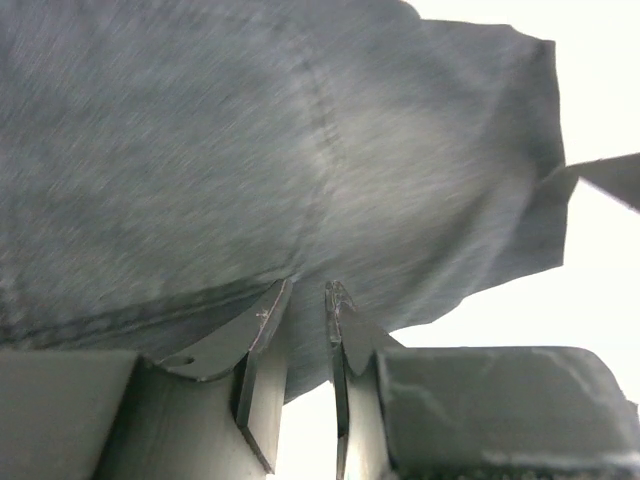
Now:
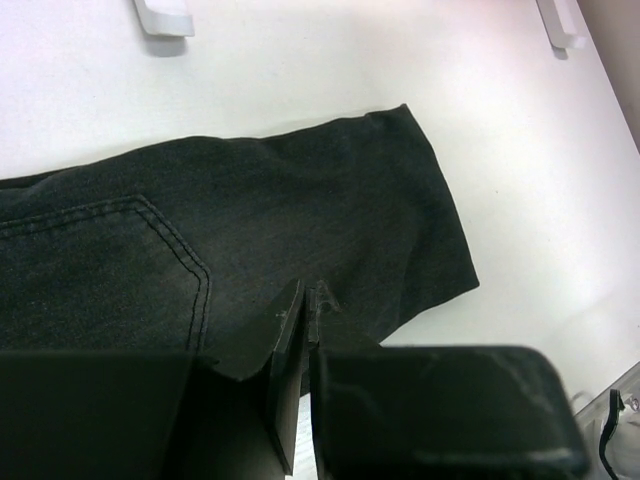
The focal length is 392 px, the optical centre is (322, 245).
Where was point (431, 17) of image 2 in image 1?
out of view
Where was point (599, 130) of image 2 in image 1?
out of view
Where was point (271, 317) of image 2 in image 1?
on the gripper
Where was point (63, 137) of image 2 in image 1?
out of view
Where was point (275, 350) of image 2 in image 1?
on the gripper
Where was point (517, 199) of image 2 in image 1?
hidden
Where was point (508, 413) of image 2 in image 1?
on the gripper
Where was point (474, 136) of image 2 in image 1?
[585, 106]
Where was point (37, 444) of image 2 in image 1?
on the gripper
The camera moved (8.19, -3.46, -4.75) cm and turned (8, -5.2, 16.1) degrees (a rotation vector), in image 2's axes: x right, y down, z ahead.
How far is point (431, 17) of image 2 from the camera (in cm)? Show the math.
Match in image 1: out of view, so can't triangulate
Depth ≈ 41.9 cm
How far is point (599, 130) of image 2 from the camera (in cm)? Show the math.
Match in image 1: out of view, so can't triangulate
Depth ≈ 51.4 cm
